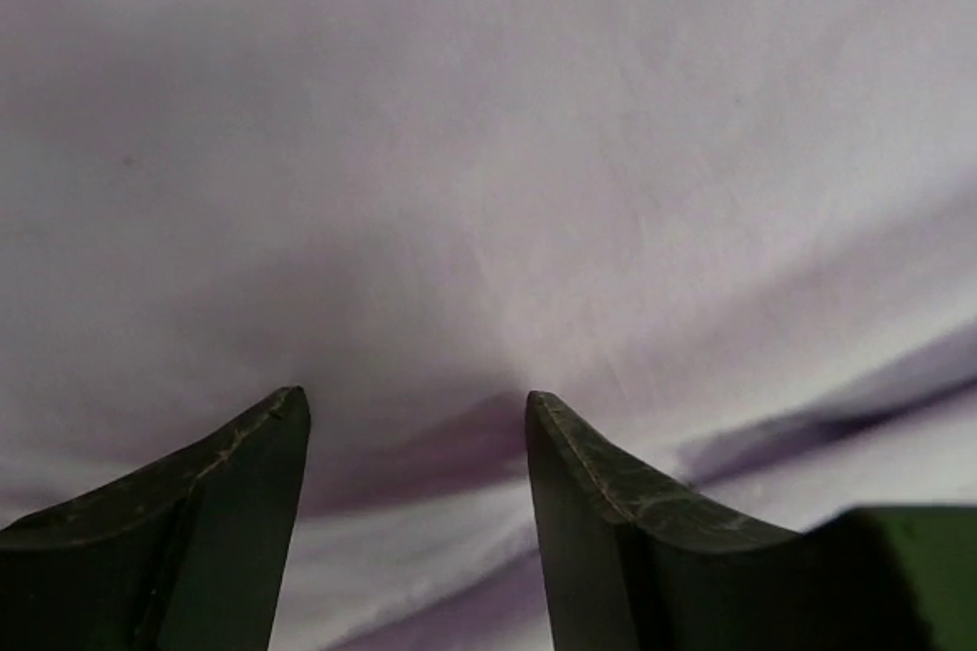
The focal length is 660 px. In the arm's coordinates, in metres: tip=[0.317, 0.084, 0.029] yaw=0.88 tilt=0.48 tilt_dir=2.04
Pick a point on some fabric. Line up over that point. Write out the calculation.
Fabric: pixel (420, 176)
Where the gripper would land: (410, 393)
Gap right in the picture ≈ 0.003 m
Gap up in the picture ≈ 0.051 m
Picture right, in the arm's axes = (cos(yaw), sin(yaw)) = (cos(0.88), sin(0.88)) = (0.637, 0.771)
Picture up, in the arm's axes = (-sin(yaw), cos(yaw)) = (-0.771, 0.637)
Move = gap right × picture right + gap up × picture up = 0.003 × (0.637, 0.771) + 0.051 × (-0.771, 0.637) = (-0.037, 0.035) m
Goal = tip + move = (0.317, 0.084) + (-0.037, 0.035) = (0.280, 0.119) m
Length of the move = √((-0.037)² + 0.035²) = 0.051 m
Lined up before the move (within 0.02 m)? 0.051 ≥ 0.02, so no
